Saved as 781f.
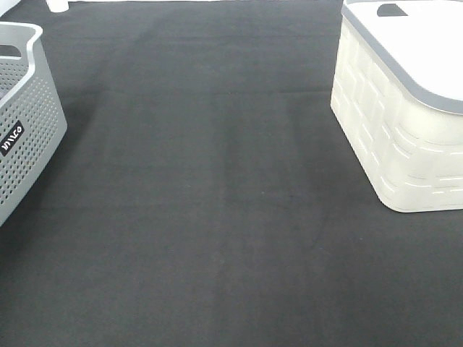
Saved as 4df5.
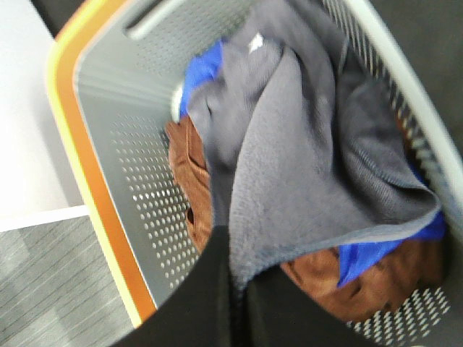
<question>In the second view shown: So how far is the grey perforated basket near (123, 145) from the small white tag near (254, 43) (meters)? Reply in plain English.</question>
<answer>They're about 0.173 metres apart.</answer>
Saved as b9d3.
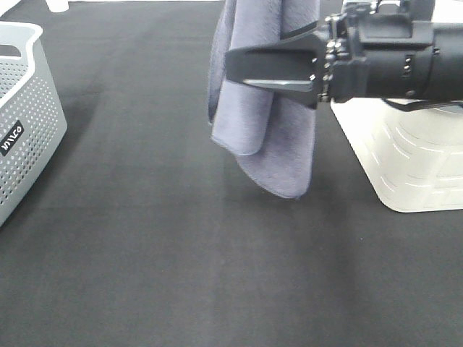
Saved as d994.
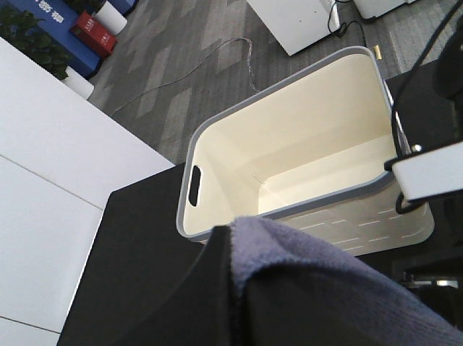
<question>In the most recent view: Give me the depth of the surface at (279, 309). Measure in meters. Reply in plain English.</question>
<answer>0.070 metres or so.</answer>
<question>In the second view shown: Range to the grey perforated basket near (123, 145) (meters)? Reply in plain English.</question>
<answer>Depth: 0.385 metres.</answer>
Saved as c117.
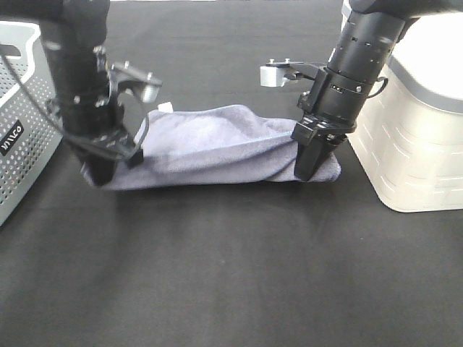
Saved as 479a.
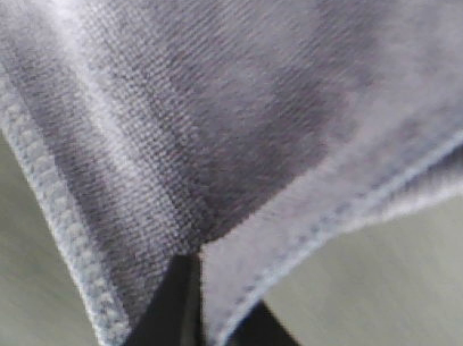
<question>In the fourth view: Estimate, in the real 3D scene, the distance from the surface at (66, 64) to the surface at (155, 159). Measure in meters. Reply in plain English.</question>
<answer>3.580 metres or so.</answer>
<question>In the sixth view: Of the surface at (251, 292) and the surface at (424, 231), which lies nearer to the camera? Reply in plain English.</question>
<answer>The surface at (251, 292) sits closer.</answer>
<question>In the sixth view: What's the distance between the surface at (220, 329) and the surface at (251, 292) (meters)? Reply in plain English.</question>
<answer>Estimated: 0.012 metres.</answer>
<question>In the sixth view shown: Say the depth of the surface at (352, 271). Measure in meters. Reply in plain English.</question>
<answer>Roughly 0.225 metres.</answer>
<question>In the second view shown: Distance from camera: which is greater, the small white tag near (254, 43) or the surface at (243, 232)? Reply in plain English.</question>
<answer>The small white tag near (254, 43) is the more distant one.</answer>
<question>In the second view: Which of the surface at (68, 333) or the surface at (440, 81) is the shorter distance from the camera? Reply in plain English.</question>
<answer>The surface at (440, 81) is nearer.</answer>
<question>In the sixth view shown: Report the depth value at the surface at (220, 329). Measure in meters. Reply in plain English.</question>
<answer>Its depth is about 0.088 metres.</answer>
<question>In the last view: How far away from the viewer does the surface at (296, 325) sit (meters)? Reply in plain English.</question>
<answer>0.239 metres from the camera.</answer>
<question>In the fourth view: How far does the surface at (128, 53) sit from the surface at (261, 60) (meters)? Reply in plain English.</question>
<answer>2.536 metres</answer>
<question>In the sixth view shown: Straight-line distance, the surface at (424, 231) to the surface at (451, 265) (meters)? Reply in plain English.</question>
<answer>Estimated: 0.021 metres.</answer>
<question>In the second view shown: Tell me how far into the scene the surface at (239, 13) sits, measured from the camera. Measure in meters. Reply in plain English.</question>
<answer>0.392 metres or so.</answer>
